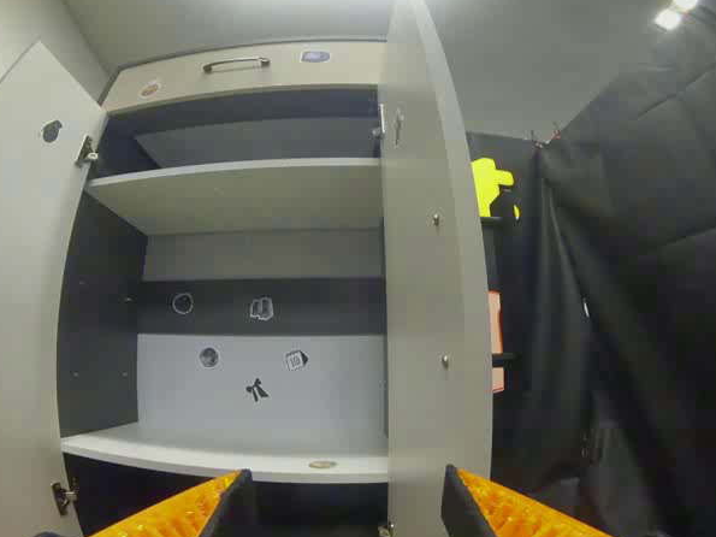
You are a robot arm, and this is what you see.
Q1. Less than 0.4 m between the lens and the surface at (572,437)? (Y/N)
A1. N

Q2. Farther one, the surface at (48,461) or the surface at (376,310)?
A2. the surface at (376,310)

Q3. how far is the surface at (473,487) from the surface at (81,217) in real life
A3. approximately 0.641 m

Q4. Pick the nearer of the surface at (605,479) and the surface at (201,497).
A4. the surface at (201,497)

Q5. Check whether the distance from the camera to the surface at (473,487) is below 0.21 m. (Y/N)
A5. Y

